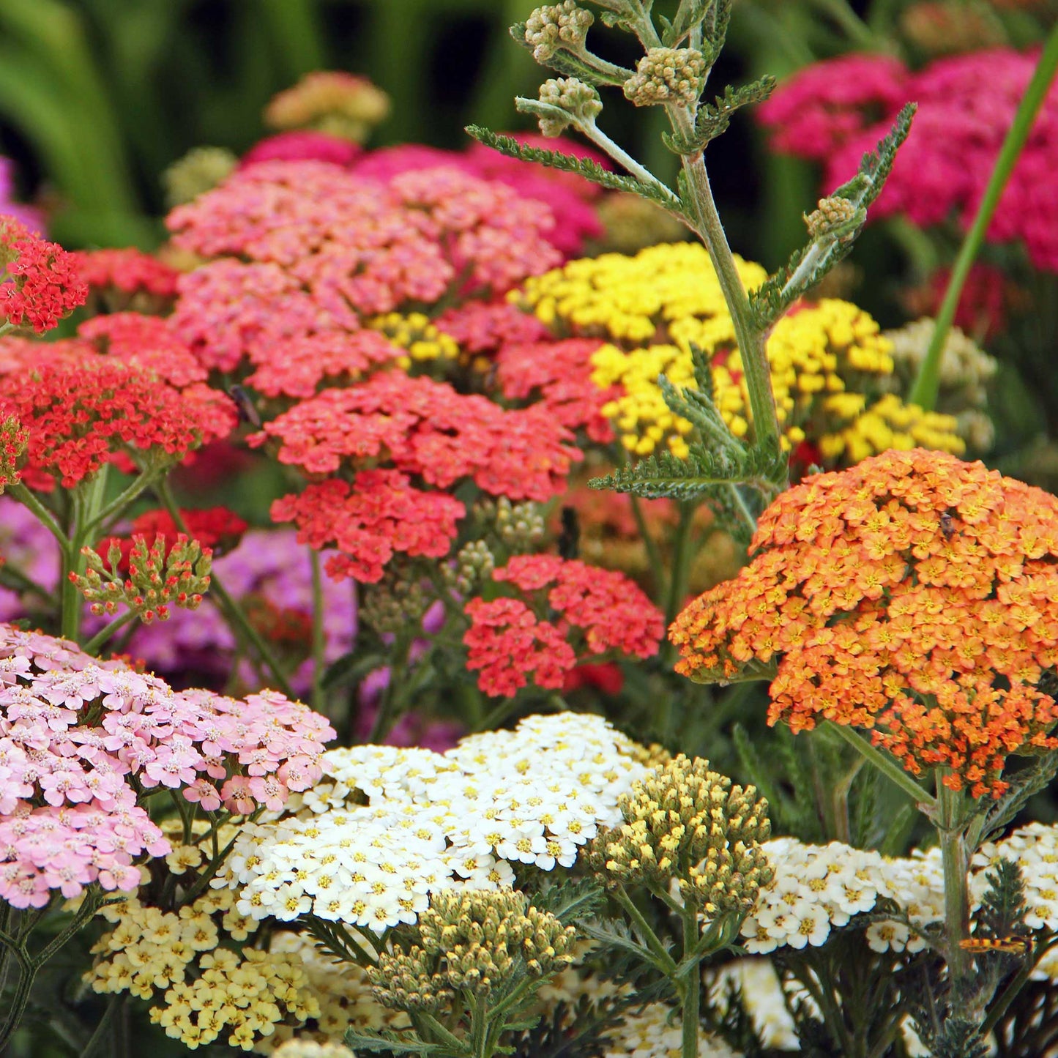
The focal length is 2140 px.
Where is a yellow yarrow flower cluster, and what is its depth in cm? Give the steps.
Pixel: (696, 312)
Edge pixels: (522, 290), (957, 433)
Size in pixels = √((957 − 522)² + (433 − 290)²) = 458 px
Actual size ≈ 8.2 cm
Distance from the camera = focal length × actual size ÷ size in pixels = 2140 × 8.2 ÷ 458 = 38.3 cm
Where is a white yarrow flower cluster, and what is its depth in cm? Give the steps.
Pixel: (432, 821)
Edge pixels: (216, 884), (641, 764)
Size in pixels = √((641 − 216)² + (884 − 764)²) = 442 px
Actual size ≈ 6.4 cm
Distance from the camera = focal length × actual size ÷ size in pixels = 2140 × 6.4 ÷ 442 = 31.0 cm
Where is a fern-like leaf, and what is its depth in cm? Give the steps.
Pixel: (832, 242)
Edge pixels: (760, 325), (914, 105)
Size in pixels = √((914 − 760)² + (325 − 105)²) = 269 px
Actual size ≈ 3.9 cm
Distance from the camera = focal length × actual size ÷ size in pixels = 2140 × 3.9 ÷ 269 = 31.0 cm
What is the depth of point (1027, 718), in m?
0.284
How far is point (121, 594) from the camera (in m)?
0.315
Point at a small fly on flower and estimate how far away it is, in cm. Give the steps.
Pixel: (996, 945)
Edge pixels: (958, 945), (1032, 945)
Size in pixels = 1032 − 958 = 74 px
Actual size ≈ 1.0 cm
Distance from the camera = focal length × actual size ÷ size in pixels = 2140 × 1.0 ÷ 74 = 28.9 cm
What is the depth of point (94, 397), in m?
0.333
